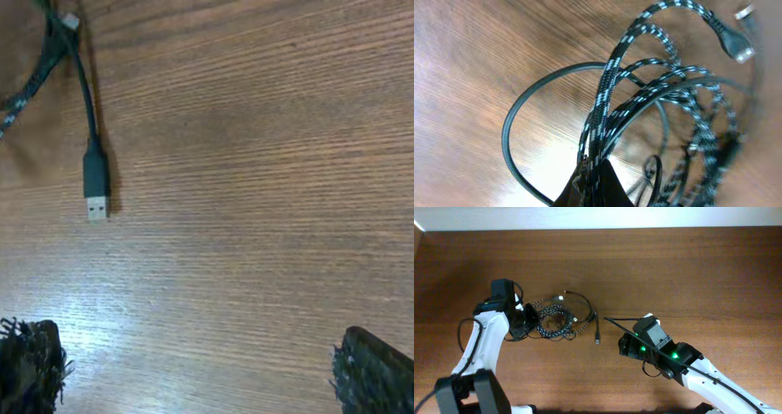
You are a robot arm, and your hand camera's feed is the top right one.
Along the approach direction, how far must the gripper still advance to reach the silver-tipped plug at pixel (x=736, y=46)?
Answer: around 0.109 meters
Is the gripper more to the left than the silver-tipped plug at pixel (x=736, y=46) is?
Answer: yes
